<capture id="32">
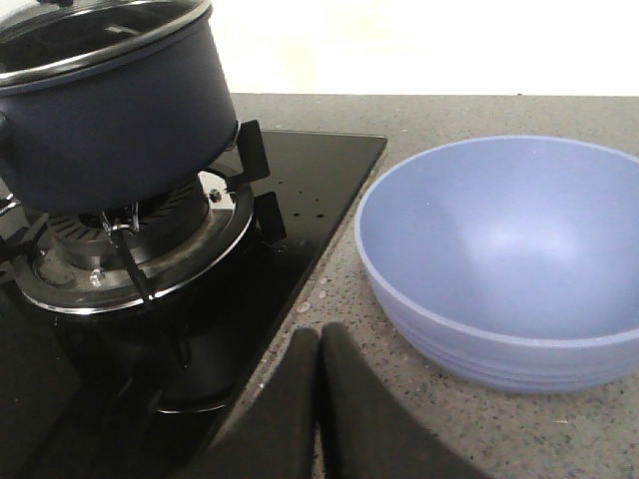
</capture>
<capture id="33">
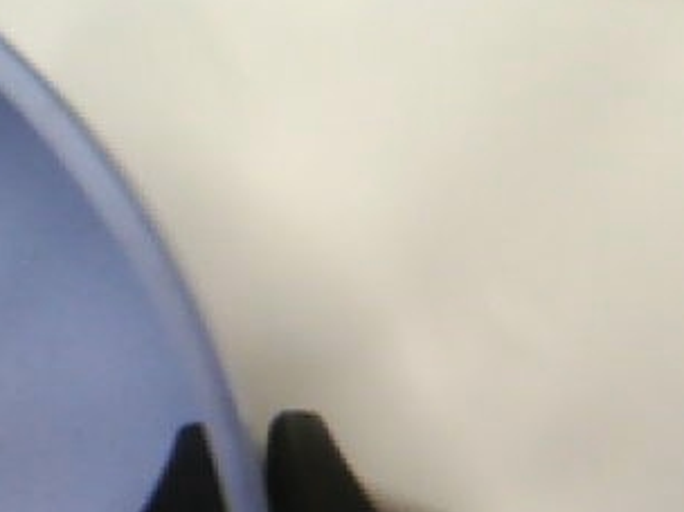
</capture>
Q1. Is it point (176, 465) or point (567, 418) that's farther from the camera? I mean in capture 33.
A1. point (567, 418)

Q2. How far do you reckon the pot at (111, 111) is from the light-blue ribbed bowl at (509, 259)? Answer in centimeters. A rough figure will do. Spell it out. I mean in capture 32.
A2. twenty-three centimetres

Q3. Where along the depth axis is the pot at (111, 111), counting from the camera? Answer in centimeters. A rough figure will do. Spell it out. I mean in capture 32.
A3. twenty-five centimetres

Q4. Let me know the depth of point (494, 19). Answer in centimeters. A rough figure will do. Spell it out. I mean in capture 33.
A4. thirty-one centimetres

